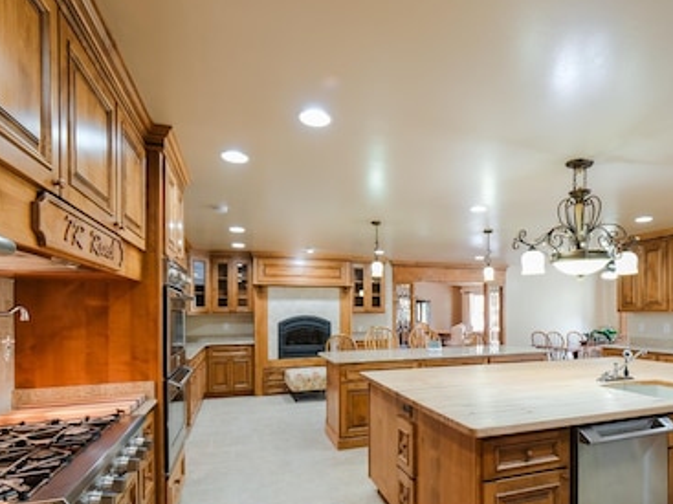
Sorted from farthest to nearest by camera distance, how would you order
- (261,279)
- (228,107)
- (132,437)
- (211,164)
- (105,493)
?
(261,279) > (211,164) > (228,107) > (132,437) > (105,493)

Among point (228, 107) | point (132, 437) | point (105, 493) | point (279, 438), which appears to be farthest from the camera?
point (279, 438)

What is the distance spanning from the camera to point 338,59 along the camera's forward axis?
186 cm

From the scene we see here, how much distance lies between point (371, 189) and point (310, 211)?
3.35 feet

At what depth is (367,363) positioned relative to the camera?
4165mm

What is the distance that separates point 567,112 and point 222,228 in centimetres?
424

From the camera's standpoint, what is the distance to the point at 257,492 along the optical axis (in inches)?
123

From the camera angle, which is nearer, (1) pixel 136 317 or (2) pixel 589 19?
(2) pixel 589 19

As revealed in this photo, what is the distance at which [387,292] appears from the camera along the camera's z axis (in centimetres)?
805

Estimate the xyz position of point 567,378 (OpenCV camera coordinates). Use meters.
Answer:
(1.66, 0.90, 2.67)

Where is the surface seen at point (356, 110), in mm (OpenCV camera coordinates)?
(131, -710, 2275)

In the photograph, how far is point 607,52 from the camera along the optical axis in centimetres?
167

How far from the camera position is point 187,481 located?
3.39 metres

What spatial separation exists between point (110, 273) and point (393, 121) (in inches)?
64.6

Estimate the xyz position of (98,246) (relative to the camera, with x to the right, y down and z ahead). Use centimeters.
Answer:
(-92, 0, 180)

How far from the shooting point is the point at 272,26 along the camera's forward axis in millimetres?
1696

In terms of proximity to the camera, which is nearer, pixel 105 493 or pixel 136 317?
pixel 105 493

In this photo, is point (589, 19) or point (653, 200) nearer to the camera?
point (589, 19)

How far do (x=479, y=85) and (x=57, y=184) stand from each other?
67.0 inches

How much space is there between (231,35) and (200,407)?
544 centimetres

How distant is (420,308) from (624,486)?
10.4 m

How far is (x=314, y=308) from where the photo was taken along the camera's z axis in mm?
7449

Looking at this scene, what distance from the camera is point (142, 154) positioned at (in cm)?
258
